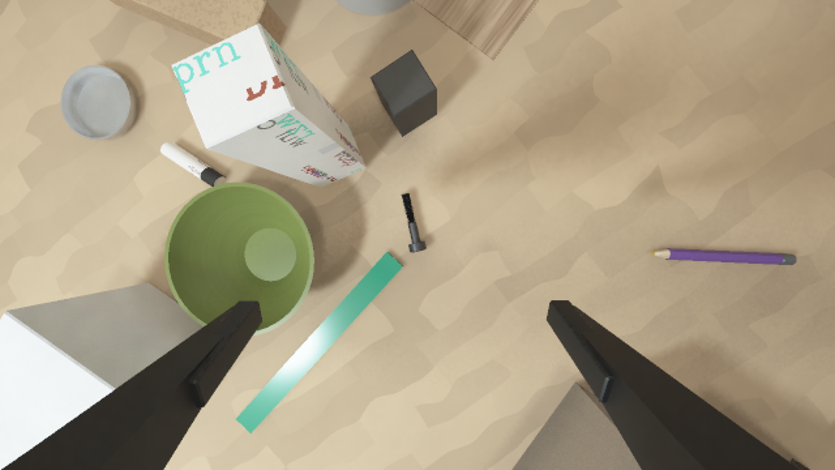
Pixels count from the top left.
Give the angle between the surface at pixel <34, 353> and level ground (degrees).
0 degrees
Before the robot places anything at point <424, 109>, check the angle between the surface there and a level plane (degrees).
90 degrees
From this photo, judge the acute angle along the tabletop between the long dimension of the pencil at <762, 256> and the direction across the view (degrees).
2 degrees
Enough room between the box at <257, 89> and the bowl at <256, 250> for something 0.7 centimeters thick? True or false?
true
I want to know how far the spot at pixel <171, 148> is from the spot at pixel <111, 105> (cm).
6.0 centimeters
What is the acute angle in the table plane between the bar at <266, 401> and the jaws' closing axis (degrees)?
48 degrees
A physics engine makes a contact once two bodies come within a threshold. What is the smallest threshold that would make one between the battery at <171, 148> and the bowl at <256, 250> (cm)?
2.6 centimeters
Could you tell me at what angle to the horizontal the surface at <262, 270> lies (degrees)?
1 degree
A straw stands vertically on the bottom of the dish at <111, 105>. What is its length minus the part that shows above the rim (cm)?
0.7 centimeters
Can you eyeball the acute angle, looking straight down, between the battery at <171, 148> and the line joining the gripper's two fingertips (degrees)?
33 degrees
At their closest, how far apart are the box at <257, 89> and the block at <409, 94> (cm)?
2.7 centimeters
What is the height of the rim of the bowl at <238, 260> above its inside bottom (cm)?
3.6 centimeters
